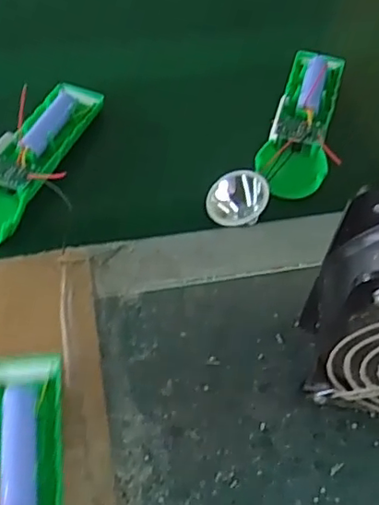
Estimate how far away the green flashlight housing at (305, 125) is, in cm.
47.4
